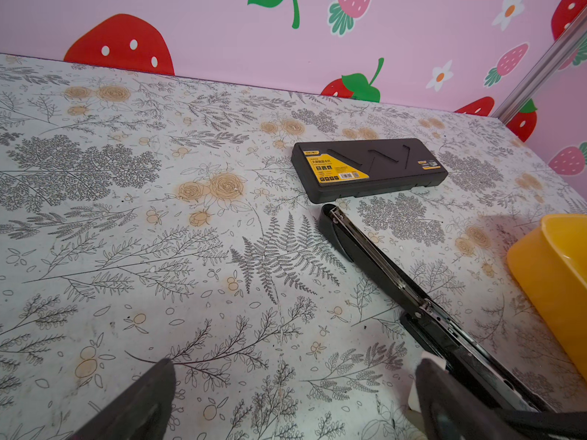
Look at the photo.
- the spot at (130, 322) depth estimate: 20.0 centimeters
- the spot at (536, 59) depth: 61.2 centimeters
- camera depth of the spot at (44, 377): 17.0 centimeters
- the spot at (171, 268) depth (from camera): 23.4 centimeters
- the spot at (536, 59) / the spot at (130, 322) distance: 95.1 centimeters
